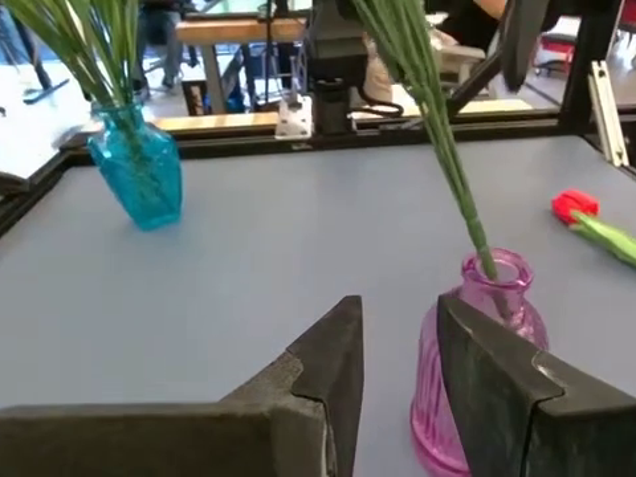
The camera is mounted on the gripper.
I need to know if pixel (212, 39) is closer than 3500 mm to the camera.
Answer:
Yes.
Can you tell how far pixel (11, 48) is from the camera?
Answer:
About 4103 mm.
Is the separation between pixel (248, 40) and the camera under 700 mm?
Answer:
No.
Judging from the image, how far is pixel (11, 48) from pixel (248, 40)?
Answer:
About 3507 mm.
